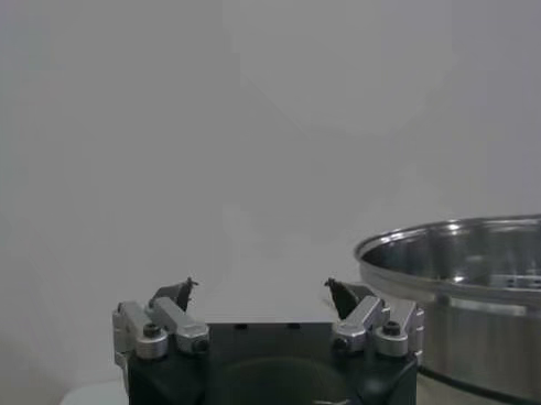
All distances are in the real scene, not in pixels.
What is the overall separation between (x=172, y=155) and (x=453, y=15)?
51.9 cm

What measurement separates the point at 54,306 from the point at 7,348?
0.368ft

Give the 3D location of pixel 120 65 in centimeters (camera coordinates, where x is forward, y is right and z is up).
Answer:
(55.7, -23.8, 21.7)

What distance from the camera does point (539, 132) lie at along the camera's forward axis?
663 millimetres

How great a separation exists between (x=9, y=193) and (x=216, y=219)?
13.34 inches

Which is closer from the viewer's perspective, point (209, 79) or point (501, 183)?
point (209, 79)

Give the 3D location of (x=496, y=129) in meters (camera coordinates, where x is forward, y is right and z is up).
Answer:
(0.654, 0.389, 0.126)

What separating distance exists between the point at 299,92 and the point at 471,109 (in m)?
0.299

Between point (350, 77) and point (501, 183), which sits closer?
point (350, 77)

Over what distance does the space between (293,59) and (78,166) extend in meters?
0.390

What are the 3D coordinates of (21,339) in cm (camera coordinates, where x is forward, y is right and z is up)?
(58.2, -42.6, -23.5)

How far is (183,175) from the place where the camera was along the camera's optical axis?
1.937 feet

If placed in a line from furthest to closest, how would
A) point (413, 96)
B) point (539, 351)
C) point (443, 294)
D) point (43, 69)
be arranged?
point (413, 96) → point (43, 69) → point (443, 294) → point (539, 351)

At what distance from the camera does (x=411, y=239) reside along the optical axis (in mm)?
435

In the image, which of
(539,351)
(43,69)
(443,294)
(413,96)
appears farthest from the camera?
(413,96)

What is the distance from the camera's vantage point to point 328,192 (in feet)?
2.065

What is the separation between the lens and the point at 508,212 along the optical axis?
0.677 metres

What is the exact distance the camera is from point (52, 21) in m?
0.534

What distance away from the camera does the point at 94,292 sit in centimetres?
59.1

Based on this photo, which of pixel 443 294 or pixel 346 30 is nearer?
pixel 443 294

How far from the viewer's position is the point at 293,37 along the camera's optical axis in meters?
0.592

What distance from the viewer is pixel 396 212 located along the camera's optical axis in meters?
0.651

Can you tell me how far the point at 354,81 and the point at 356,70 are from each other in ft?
0.059
